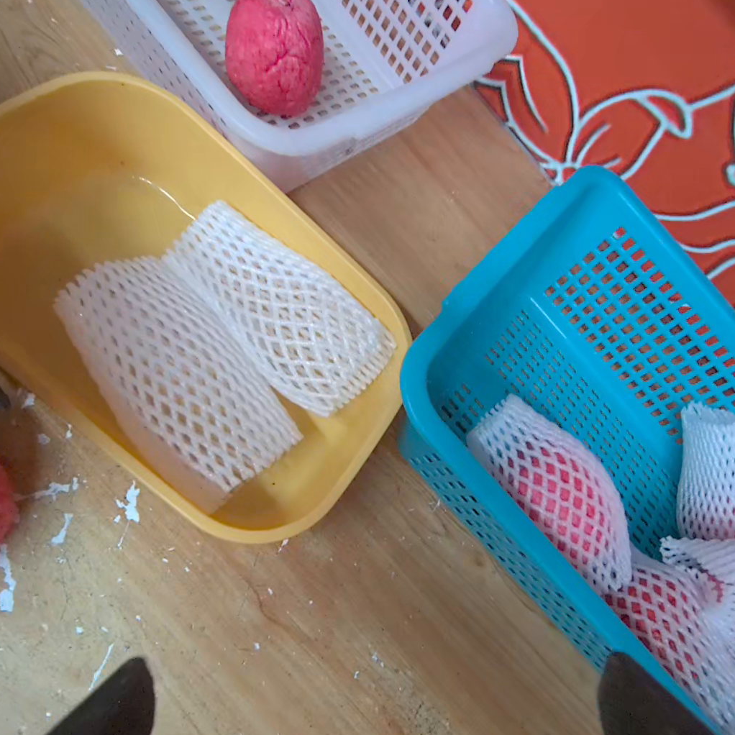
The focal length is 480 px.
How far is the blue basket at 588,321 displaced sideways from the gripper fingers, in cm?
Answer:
It's 17.6 centimetres right.
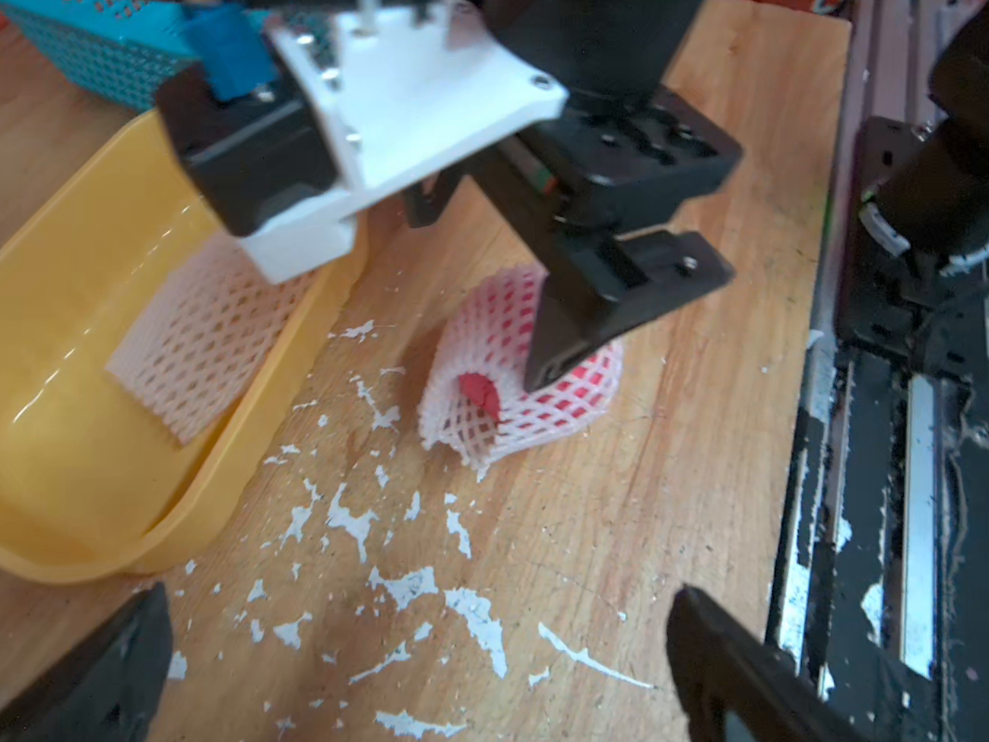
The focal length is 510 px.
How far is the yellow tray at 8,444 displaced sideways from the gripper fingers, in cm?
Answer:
It's 21.8 centimetres left.
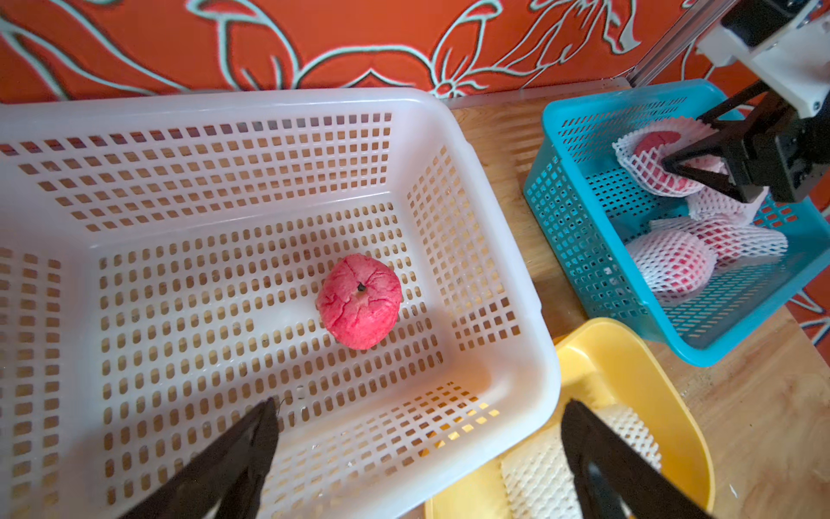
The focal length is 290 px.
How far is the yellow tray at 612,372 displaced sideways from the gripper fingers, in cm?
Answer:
It's 20.4 centimetres right.
